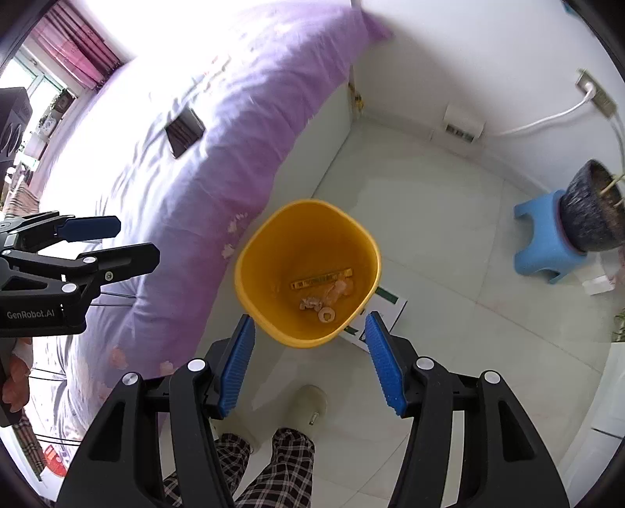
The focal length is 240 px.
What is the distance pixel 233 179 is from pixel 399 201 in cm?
57.3

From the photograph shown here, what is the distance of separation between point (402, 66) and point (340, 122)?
0.987ft

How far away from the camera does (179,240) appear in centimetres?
32.9

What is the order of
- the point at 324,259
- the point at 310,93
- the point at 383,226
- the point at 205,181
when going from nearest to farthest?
the point at 205,181, the point at 310,93, the point at 324,259, the point at 383,226

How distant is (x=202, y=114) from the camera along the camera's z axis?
365mm

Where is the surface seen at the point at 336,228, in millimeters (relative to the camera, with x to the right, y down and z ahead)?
(45, -53, 447)

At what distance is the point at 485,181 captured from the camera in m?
0.706

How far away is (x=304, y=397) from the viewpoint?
0.624 meters

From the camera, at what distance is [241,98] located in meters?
0.341

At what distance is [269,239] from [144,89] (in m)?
0.808

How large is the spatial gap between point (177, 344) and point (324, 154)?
2.251 ft

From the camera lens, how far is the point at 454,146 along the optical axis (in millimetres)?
732

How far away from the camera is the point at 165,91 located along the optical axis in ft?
1.571

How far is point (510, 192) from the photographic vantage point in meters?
0.674

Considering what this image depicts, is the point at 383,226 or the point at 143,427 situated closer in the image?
the point at 143,427

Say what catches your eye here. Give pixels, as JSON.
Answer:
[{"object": "flat white carton", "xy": [381, 313]}]

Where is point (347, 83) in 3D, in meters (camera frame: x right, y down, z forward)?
(0.114, -0.561, 0.623)

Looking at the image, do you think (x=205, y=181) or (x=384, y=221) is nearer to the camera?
(x=205, y=181)
